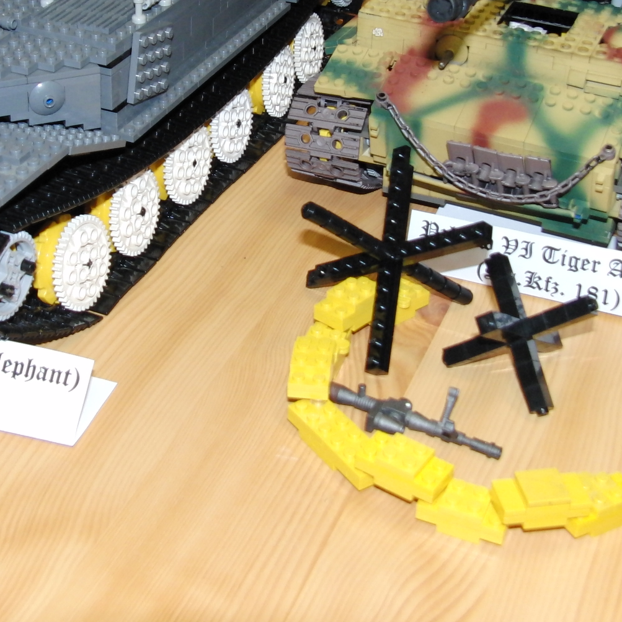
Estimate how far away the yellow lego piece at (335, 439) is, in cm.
51.6
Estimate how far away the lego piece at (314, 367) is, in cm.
54.4
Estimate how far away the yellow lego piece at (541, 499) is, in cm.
48.0
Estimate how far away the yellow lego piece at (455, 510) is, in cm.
48.2
